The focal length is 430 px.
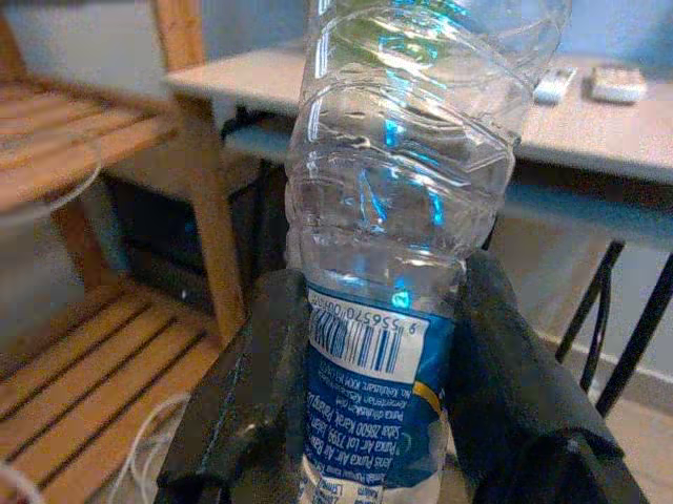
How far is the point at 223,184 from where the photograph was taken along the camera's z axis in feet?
2.123

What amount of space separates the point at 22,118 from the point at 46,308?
46.9 cm

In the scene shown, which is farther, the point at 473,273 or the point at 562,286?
the point at 562,286

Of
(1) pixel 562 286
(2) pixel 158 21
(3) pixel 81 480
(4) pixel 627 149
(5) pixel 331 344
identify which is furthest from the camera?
(1) pixel 562 286

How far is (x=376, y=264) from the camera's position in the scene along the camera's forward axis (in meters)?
0.077

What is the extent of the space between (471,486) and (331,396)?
0.026 meters

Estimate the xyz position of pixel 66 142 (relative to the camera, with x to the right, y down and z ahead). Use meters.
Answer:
(-0.359, -0.145, 0.554)

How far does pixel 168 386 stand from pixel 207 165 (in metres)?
0.438

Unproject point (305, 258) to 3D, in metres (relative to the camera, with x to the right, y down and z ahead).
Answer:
(-0.007, 0.001, 0.082)

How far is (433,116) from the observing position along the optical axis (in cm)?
7.7

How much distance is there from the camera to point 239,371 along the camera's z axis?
0.062 m

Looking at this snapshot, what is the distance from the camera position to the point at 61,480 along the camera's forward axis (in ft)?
2.147

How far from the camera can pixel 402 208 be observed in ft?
0.255

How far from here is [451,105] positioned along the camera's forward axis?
0.077 metres

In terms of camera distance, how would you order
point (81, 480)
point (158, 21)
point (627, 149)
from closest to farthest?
point (627, 149) → point (158, 21) → point (81, 480)

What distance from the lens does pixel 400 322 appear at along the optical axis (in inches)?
2.80

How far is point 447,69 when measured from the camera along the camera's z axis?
77mm

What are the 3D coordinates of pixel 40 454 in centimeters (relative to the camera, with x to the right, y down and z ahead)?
(-48.2, 32.6, 67.8)

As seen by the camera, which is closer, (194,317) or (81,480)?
(81,480)

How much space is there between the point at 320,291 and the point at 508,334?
0.107 feet

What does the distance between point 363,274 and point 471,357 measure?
23 millimetres

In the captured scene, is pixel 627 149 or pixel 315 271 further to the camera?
pixel 627 149
